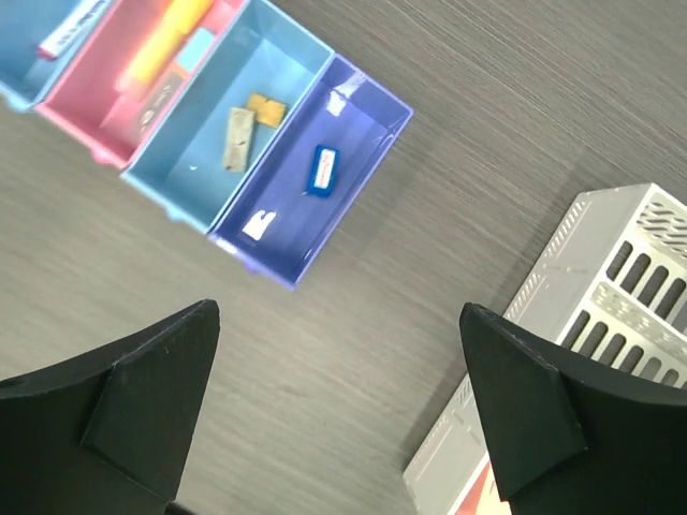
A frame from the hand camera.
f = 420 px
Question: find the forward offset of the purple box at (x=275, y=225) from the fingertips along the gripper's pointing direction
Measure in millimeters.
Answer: 189 millimeters

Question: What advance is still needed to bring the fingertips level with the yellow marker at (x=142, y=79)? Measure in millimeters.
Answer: 265 millimeters

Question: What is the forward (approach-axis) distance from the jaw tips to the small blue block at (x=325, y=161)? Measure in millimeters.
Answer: 199 millimeters

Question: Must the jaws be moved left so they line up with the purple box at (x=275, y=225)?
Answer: Yes

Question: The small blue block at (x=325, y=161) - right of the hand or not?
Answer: No

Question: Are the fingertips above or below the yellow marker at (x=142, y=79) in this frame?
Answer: Below

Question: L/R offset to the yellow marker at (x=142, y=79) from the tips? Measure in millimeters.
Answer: 174 millimeters left

